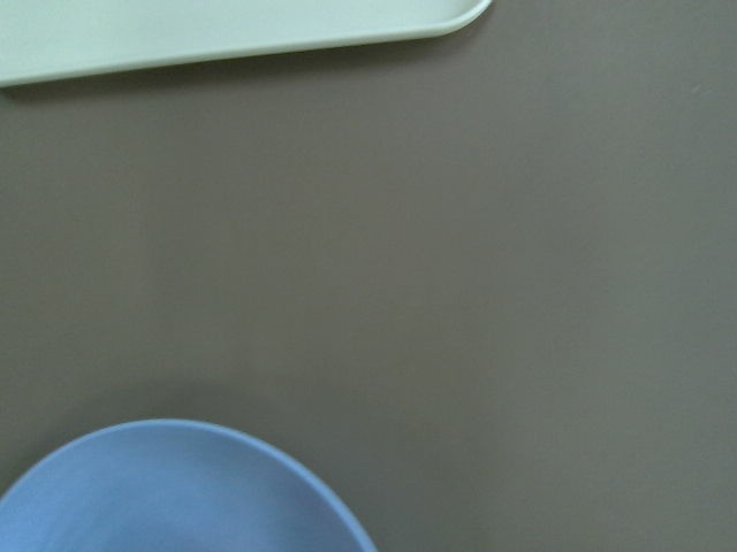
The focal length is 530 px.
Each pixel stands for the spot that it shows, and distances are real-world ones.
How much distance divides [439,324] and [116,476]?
0.564 ft

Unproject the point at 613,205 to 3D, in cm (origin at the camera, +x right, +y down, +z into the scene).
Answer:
(11.1, -3.2, 24.3)

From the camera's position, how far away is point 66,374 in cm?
28.3

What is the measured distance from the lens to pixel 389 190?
259mm

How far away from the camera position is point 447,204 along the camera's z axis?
0.26 metres

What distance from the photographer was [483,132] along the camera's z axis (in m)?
0.25

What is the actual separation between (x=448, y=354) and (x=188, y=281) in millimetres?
137

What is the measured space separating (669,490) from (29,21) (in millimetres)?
402

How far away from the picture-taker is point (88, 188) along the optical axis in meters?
0.29

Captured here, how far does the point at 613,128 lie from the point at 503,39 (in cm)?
6.7

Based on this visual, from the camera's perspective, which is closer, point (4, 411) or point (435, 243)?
point (435, 243)

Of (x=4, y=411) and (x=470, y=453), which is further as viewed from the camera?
(x=4, y=411)

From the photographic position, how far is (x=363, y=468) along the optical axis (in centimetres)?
25.3

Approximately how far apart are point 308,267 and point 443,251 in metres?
0.07

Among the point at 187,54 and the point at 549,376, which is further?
the point at 187,54

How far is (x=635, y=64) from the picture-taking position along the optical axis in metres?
0.24

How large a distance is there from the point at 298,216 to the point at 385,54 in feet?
0.30

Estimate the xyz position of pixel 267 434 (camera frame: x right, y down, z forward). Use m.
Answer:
(-0.050, 0.079, 0.262)

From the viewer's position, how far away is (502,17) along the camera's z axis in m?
0.26

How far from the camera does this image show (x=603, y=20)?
248 millimetres

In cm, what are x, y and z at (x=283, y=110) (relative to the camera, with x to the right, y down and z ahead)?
(-4.4, -8.3, 27.1)
